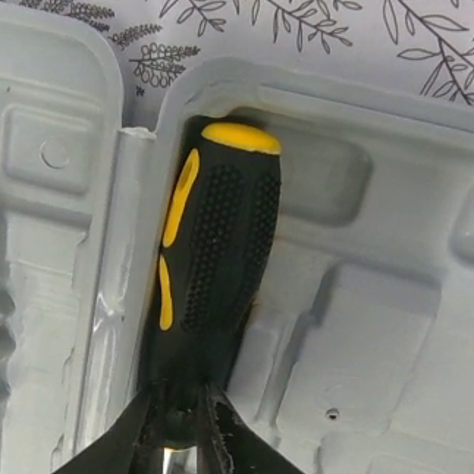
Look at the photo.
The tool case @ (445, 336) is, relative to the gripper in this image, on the right.
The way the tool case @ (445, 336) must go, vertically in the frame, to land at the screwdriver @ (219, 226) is up.
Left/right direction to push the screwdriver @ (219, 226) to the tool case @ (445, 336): right.
